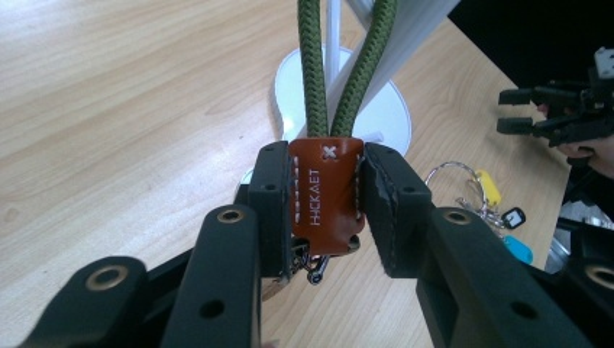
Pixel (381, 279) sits 29 cm from the camera.
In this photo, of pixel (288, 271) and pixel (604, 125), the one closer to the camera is pixel (288, 271).
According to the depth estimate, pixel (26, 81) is 24 cm from the camera.
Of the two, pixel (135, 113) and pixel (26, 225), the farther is pixel (135, 113).
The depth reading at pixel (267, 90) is 33 cm.
